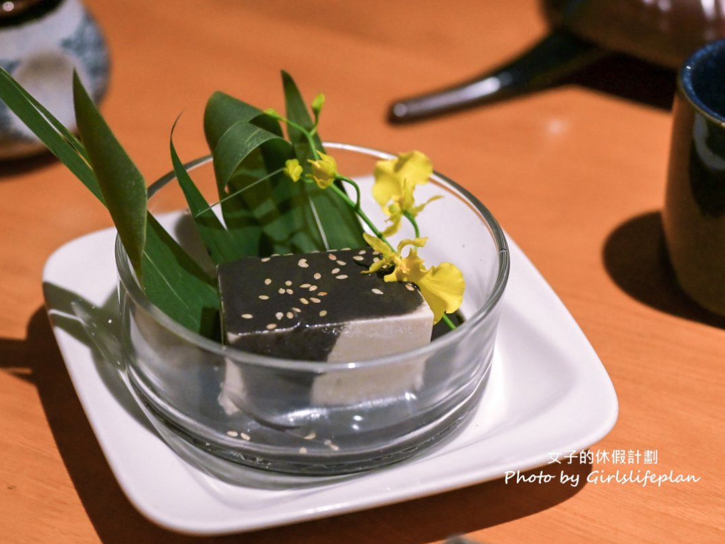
Need depth of the black sesame tofu block located at 319,307 from the camera. Roughly is fine. 14 in
i need the depth for the clear glass dish located at 343,391
Roughly is fine. 13 in
Between the clear glass dish located at 343,391 and the black sesame tofu block located at 319,307, how far is it? Roughly is fine. 1 in
what is distance of the green bamboo leaf located at 142,229 to the camera
Roughly is fine. 14 in
does the white square plate located at 488,445 exceed 5.8 in in distance from the camera yes
please estimate depth for pixel 37,486
Roughly is fine. 15 in
How far does the camera sit from pixel 155,344? Roughly is fine. 14 in
the depth at pixel 235,443? Roughly is fine. 14 in
